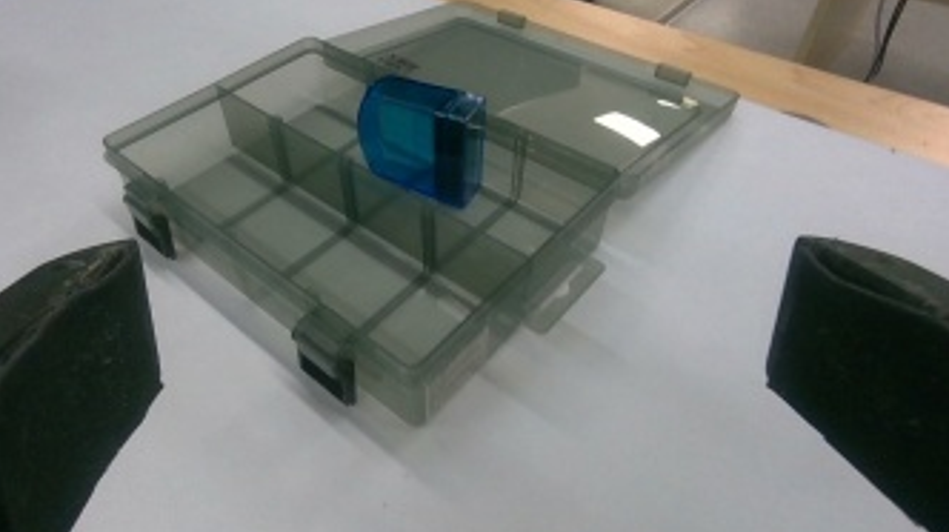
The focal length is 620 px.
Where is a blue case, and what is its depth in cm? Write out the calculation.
Location: (424, 138)
Opposite edges: (358, 128), (484, 153)
Size in pixels = sqrt((484 - 358)^2 + (153 - 128)^2) = 128 px
True size: about 6.1 cm
Depth = focal length * true size / size in pixels = 620 * 6.1 / 128 = 29.5 cm
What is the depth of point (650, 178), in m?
0.295
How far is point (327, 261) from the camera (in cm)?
28.3
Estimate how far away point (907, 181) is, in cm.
30.4
